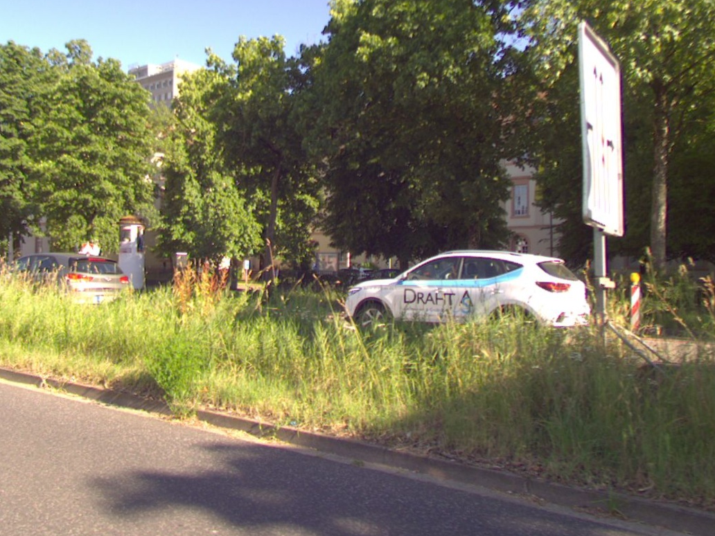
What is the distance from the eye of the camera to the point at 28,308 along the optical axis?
9265mm

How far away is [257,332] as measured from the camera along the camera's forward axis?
7.48 meters

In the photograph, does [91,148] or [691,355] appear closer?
[691,355]

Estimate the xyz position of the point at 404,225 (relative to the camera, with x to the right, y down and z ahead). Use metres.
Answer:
(2.12, -1.94, 33.01)

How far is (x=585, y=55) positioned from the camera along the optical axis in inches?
232

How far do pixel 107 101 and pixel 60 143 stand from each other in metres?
3.37

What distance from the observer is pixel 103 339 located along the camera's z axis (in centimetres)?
785

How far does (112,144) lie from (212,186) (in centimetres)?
2081

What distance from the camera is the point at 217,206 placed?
56370 mm

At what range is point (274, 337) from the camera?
7.26m

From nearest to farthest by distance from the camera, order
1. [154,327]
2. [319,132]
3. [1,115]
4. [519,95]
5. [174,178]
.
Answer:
[154,327] < [319,132] < [519,95] < [1,115] < [174,178]

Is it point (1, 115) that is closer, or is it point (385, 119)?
point (385, 119)

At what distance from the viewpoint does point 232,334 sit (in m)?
7.57

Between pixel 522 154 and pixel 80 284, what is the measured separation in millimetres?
14693

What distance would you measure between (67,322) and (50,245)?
54.3 m

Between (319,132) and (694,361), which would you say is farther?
(319,132)

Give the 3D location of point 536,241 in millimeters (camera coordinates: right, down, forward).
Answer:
(13366, -2052, 55780)

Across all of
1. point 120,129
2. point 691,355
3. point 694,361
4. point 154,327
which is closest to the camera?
point 694,361

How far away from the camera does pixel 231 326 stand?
296 inches

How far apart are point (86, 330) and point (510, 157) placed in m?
16.1

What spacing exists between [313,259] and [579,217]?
1444cm

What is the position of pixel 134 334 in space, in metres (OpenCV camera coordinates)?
(-2.44, 0.71, 7.33)

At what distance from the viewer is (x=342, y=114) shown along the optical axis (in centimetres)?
2204
